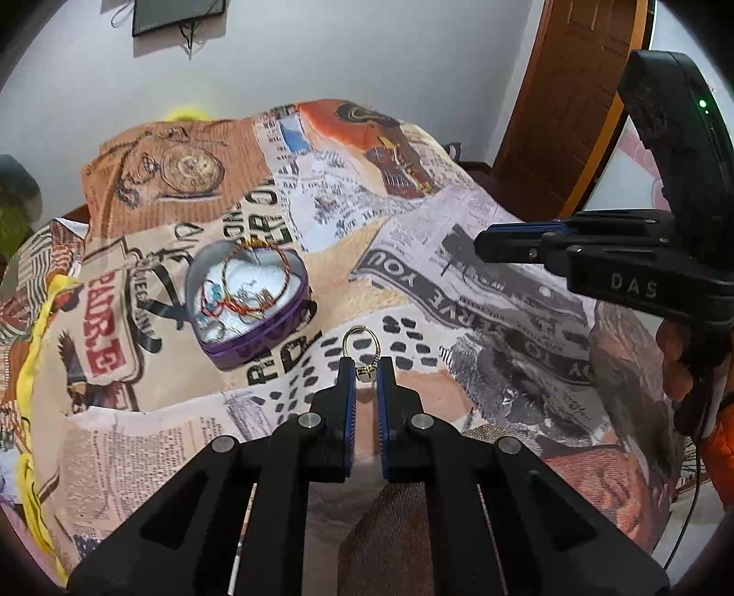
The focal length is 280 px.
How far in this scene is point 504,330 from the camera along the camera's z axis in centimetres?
18.8

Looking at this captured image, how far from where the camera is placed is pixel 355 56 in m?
1.001

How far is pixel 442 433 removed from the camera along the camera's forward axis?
2.87 inches

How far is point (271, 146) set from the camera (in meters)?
0.536

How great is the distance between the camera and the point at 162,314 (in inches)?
7.65

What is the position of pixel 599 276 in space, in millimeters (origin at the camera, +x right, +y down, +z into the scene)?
(84, -7, 76)

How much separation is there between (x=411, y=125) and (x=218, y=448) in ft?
2.368

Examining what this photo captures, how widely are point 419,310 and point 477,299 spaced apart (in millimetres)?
59

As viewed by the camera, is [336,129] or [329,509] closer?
[329,509]

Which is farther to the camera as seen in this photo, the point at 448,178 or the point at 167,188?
the point at 448,178

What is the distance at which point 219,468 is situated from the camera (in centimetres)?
5.6

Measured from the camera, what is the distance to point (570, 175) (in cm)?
130.8

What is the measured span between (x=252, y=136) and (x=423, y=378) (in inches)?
25.43

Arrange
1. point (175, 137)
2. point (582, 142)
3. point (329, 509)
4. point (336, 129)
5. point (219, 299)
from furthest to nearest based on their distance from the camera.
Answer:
point (582, 142)
point (336, 129)
point (175, 137)
point (219, 299)
point (329, 509)

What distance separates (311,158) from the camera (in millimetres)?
384

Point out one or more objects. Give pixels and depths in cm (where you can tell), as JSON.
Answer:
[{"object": "purple heart-shaped tin", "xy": [248, 303], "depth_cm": 19.4}, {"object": "wooden door", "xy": [564, 92], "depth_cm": 109.2}, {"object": "gold hoop earring", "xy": [361, 342]}, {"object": "yellow cloth", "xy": [32, 367]}]

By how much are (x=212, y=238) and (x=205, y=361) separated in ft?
0.422

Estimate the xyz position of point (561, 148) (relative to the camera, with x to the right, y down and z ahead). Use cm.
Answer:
(124.0, -94.2, 130.2)
